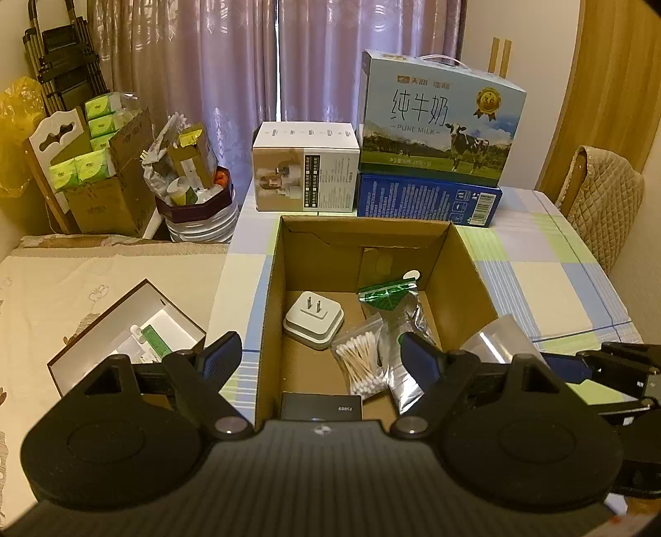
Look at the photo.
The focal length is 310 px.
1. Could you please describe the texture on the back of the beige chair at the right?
Quilted diamond pattern
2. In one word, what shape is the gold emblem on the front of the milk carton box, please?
Round
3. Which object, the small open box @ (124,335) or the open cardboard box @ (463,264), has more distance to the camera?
The small open box
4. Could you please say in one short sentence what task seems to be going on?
Small household items seem to be being packed into or taken out of an open cardboard box.
